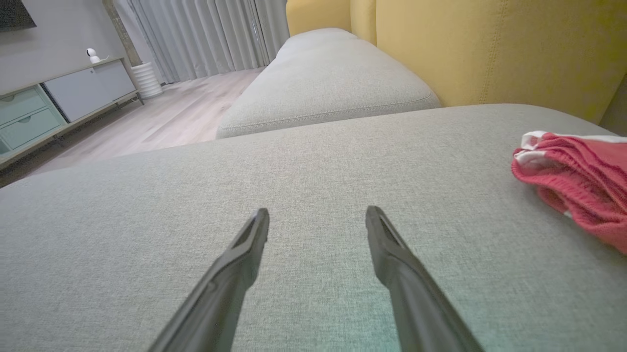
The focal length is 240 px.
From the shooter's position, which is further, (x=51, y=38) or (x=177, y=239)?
(x=51, y=38)

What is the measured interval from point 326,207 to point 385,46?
122.9 cm

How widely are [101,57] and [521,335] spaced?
3.696 m

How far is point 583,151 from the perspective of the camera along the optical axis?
0.486ft

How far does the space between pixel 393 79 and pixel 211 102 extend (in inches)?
79.05

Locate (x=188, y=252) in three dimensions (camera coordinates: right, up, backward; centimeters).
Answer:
(-10.1, -4.5, -19.3)

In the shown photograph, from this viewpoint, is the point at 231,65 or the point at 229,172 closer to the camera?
the point at 229,172

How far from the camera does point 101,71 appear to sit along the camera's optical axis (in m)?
2.098

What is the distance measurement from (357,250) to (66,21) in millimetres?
3512

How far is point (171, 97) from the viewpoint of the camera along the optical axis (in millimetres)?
2670

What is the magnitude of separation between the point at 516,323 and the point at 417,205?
98mm

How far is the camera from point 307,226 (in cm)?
19.5

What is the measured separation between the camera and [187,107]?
2183 mm

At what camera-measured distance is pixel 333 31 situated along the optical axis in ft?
6.015

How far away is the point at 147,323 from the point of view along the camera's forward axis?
0.506 ft

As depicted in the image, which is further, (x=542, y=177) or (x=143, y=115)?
(x=143, y=115)

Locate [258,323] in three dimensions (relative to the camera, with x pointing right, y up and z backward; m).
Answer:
(-0.034, -0.077, -0.145)

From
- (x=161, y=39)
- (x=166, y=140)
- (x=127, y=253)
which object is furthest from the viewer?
(x=161, y=39)

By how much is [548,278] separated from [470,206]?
0.222ft

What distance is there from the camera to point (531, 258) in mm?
150

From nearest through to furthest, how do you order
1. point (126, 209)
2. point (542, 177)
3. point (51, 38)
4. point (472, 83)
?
point (542, 177)
point (126, 209)
point (472, 83)
point (51, 38)

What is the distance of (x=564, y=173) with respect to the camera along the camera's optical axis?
0.158 m

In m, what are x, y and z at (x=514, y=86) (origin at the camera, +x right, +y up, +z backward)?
(0.384, 0.211, -0.449)
